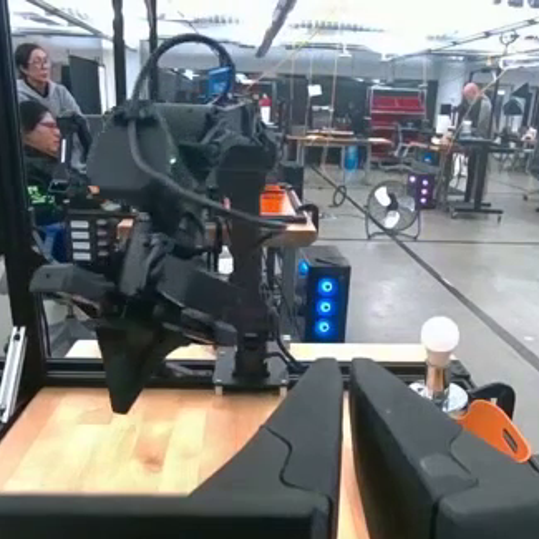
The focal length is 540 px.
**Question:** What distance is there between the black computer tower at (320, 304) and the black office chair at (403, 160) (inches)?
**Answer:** roughly 111.7 in

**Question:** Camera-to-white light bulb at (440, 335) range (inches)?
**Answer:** roughly 32.2 in

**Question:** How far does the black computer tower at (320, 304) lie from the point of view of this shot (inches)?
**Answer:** roughly 125.1 in

